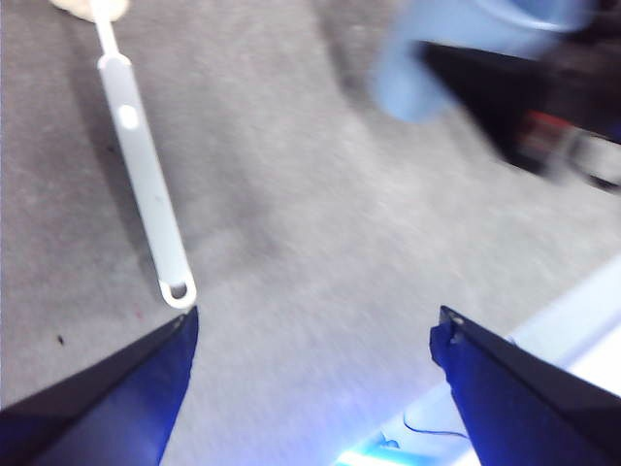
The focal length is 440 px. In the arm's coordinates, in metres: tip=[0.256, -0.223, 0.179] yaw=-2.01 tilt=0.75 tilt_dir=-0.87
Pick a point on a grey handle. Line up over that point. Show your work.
Grey handle: pixel (123, 101)
Where the gripper would land: (224, 351)
Gap right in the image ≈ -0.076 m
Gap up in the image ≈ 0.154 m
Image right, in the arm's axes = (cos(yaw), sin(yaw)) = (cos(-2.01), sin(-2.01)) = (-0.425, -0.905)
Image up, in the arm's axes = (-sin(yaw), cos(yaw)) = (0.905, -0.425)
Move = gap right · image right + gap up · image up = -0.076 · (-0.425, -0.905) + 0.154 · (0.905, -0.425) = (0.172, 0.003) m
Target = tip + move = (0.256, -0.223) + (0.172, 0.003) = (0.428, -0.220) m
Distance to move = √(0.172² + 0.003²) = 0.172 m
Lined up to begin with (within 0.02 m)? 0.172 ≥ 0.02, so no
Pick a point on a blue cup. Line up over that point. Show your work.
Blue cup: pixel (518, 28)
Where the gripper would land: (224, 351)
Gap right in the image ≈ 0.113 m
Gap up in the image ≈ 0.150 m
Image right, in the arm's axes = (cos(yaw), sin(yaw)) = (cos(-2.01), sin(-2.01)) = (-0.425, -0.905)
Image up, in the arm's axes = (-sin(yaw), cos(yaw)) = (0.905, -0.425)
Move = gap right · image right + gap up · image up = 0.113 · (-0.425, -0.905) + 0.150 · (0.905, -0.425) = (0.088, -0.166) m
Target = tip + move = (0.256, -0.223) + (0.088, -0.166) = (0.344, -0.389) m
Distance to move = √(0.088² + (-0.166)²) = 0.188 m
Lined up to begin with (within 0.02 m)? 0.188 ≥ 0.02, so no
